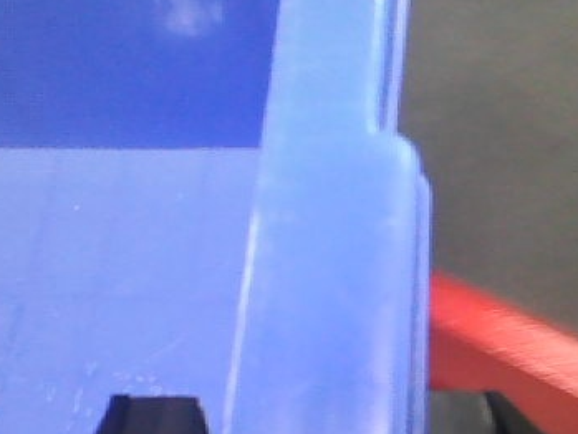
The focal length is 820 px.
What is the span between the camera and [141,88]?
0.901 feet

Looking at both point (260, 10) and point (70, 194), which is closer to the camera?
point (260, 10)

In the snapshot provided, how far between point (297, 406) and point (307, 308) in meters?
0.012

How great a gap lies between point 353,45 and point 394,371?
4.5cm

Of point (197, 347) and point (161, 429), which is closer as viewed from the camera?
point (161, 429)

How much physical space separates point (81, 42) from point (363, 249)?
7.11 inches

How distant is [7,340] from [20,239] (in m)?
0.041

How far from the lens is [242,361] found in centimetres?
9.7

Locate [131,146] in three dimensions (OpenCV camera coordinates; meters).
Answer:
(-0.060, -0.027, 0.314)

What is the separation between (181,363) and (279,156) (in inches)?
6.83

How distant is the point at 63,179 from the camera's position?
1.051ft

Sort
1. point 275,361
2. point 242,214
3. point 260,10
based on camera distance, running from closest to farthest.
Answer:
point 275,361 → point 260,10 → point 242,214

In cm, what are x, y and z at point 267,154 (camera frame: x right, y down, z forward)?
(-0.3, -0.9, 11.3)

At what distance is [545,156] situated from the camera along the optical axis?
54.5cm

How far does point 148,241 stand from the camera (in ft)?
0.989

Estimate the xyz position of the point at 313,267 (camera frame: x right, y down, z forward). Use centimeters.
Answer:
(0.3, 0.6, 10.3)

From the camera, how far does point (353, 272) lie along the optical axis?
0.103 m

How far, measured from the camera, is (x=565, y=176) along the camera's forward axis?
1.761 feet

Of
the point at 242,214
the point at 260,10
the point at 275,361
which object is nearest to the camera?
the point at 275,361

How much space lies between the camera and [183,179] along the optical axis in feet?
1.029

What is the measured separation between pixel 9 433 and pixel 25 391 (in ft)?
0.046

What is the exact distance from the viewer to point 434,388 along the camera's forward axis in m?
0.348

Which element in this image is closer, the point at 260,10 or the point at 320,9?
the point at 320,9
